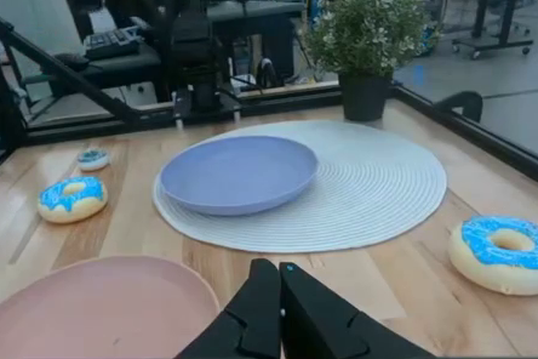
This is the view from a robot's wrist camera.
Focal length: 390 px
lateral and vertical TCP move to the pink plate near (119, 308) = Left 111 mm; down 136 mm.
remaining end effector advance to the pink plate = 181 mm.
